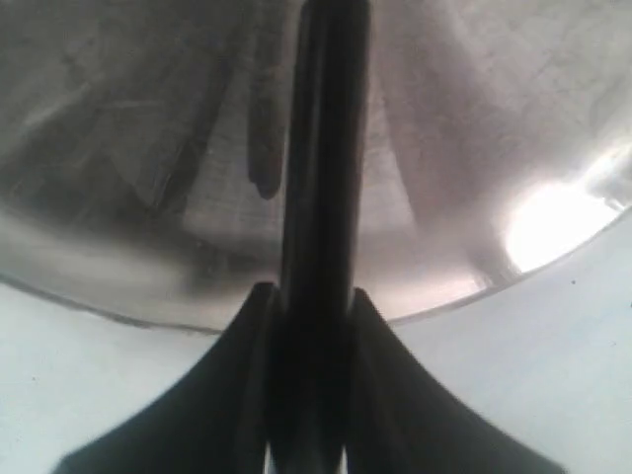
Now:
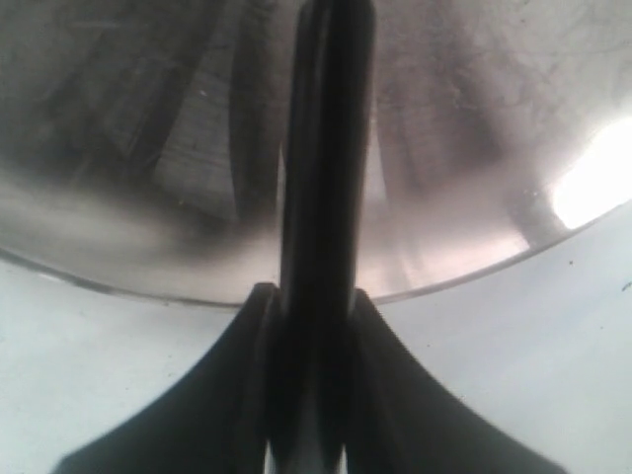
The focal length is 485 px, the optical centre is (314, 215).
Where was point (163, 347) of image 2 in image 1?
hidden
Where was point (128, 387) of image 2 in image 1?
hidden
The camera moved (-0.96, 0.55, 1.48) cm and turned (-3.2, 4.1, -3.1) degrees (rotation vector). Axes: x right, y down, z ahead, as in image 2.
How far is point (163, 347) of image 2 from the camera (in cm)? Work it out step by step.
In image 1: hidden, so can't triangulate
Depth: about 14.2 cm
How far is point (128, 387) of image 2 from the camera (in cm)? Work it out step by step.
In image 1: hidden, so can't triangulate
Depth: about 14.5 cm
